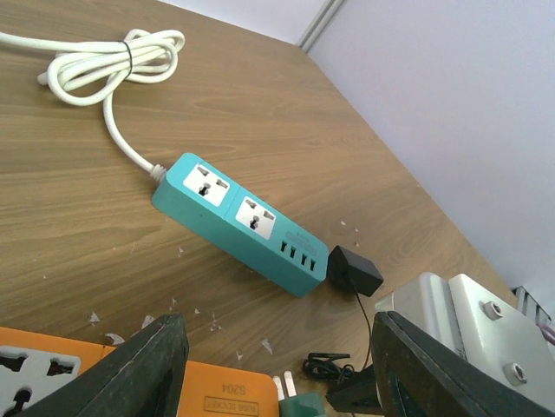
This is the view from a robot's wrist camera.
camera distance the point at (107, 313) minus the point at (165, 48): -148 millimeters
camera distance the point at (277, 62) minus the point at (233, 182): 343 millimeters
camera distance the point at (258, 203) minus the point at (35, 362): 157 millimeters
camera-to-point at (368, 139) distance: 685 millimeters
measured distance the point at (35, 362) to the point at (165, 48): 314 millimeters
